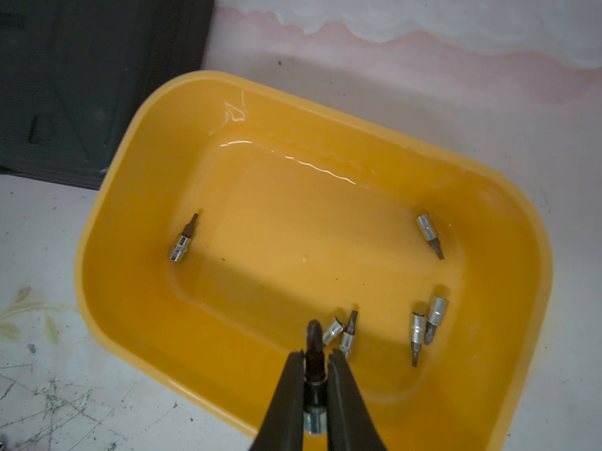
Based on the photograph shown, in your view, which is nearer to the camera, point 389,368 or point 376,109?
point 389,368

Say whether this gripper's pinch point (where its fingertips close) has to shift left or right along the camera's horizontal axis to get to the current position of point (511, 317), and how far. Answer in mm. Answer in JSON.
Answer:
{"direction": "right", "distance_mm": 100}

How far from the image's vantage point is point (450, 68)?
0.19 meters

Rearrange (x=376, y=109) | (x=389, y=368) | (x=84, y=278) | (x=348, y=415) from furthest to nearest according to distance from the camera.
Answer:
(x=376, y=109), (x=389, y=368), (x=84, y=278), (x=348, y=415)

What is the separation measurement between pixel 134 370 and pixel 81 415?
0.06m

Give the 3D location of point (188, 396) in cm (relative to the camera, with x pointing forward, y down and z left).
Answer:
(13.5, 8.2, 5.8)

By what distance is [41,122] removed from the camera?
172mm

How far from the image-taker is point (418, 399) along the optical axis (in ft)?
0.55

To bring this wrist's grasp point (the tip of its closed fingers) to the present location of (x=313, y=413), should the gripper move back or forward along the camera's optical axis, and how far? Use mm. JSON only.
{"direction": "back", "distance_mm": 18}

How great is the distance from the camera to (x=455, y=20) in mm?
196

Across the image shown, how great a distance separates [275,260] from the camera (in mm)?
199

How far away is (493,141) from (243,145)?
0.640 ft

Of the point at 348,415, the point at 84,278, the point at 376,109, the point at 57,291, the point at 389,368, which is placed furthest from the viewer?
the point at 57,291

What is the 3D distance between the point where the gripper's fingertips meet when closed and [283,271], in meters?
0.10

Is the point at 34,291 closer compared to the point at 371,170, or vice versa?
the point at 371,170

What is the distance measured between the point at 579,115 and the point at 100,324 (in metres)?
0.34

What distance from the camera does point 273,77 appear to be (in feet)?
0.71

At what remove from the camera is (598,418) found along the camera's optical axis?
0.16m

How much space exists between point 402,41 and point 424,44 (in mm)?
18

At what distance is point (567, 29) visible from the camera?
0.593ft

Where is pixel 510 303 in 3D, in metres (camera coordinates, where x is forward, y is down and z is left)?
(0.124, 0.037, -0.107)

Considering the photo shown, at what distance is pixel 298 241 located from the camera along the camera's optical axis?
197 millimetres

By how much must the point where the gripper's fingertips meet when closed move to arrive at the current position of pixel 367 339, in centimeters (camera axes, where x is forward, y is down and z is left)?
(8.6, 2.8, -4.3)

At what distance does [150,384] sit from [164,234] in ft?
0.37

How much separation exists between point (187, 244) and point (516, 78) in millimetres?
284

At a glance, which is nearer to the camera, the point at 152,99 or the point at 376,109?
the point at 152,99

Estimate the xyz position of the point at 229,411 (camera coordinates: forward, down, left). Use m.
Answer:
(0.132, 0.088, 0.036)
